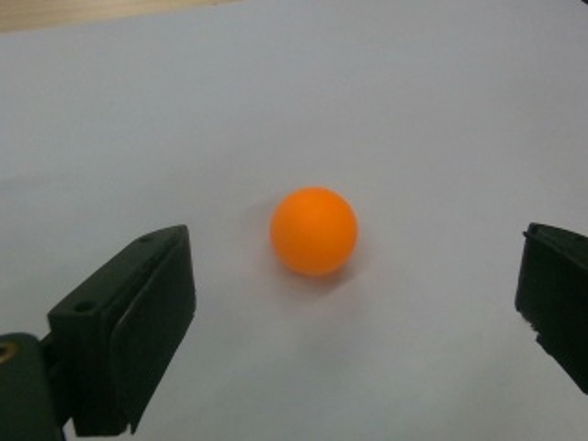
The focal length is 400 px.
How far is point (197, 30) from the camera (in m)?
0.284
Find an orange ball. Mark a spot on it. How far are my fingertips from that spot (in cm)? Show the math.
Where the fingertips would meet: at (350, 247), depth: about 11.4 cm
Orange ball: at (313, 232), depth: about 16.8 cm
Forward = object depth - fingertip depth = 16.8 - 11.4 = 5.4 cm
Right of the fingertips: about -1.1 cm
Down from the fingertips: about -0.3 cm
Distance = sqrt(forward^2 + right^2 + down^2) = sqrt(5.4^2 + (-1.1)^2 + (-0.3)^2) = 5.5 cm
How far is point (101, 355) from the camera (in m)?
0.064
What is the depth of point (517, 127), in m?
0.289
